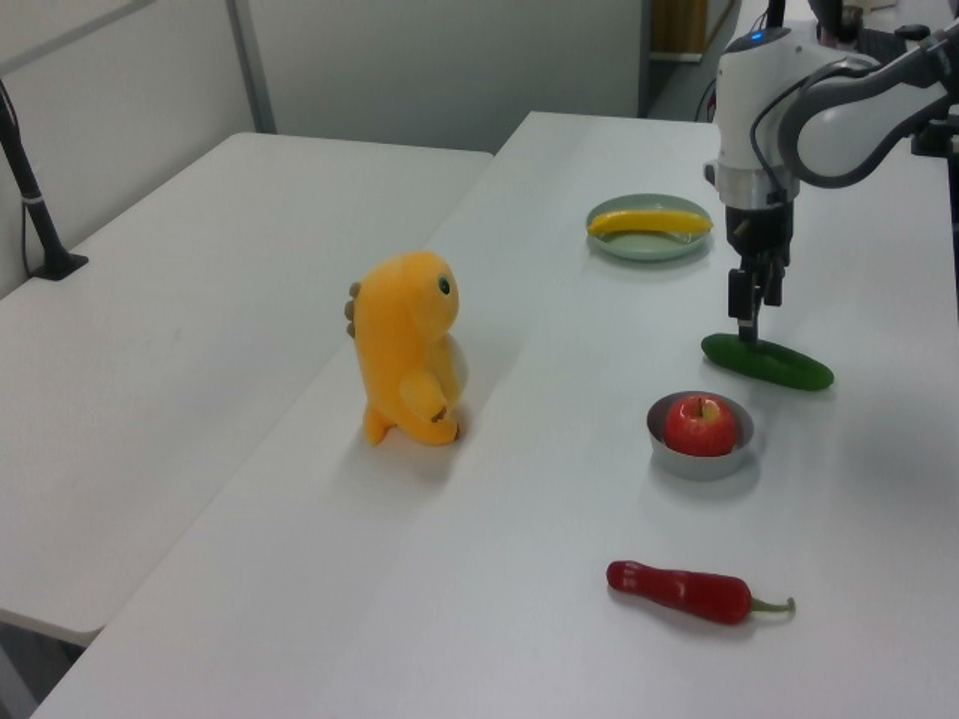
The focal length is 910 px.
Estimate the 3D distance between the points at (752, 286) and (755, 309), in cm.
3.7
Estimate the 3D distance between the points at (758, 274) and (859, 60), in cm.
25.3
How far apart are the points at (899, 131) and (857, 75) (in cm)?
8.6
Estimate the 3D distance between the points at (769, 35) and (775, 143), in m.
0.111
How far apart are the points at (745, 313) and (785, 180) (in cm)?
15.8
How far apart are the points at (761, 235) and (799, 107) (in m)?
0.190
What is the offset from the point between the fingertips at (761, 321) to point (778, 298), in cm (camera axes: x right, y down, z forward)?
2.7, -2.9, 2.0
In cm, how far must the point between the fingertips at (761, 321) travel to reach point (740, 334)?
5.9
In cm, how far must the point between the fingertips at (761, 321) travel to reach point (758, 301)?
7.1
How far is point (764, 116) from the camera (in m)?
0.964
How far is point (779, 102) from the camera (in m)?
0.959
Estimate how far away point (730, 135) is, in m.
0.996
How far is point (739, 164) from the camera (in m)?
1.003
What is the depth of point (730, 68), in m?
0.960
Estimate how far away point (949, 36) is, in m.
0.811
